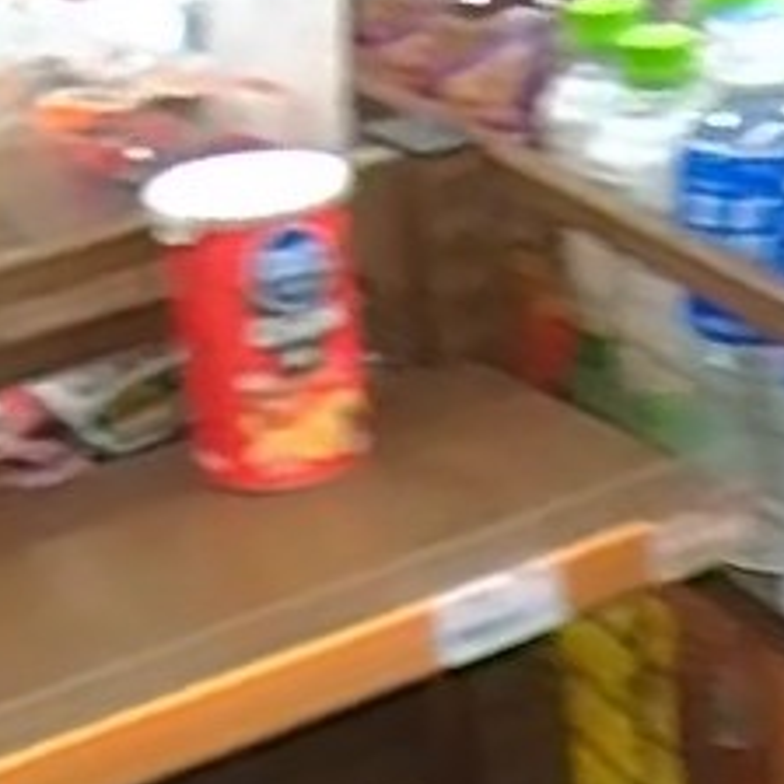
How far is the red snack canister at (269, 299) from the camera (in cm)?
80.7
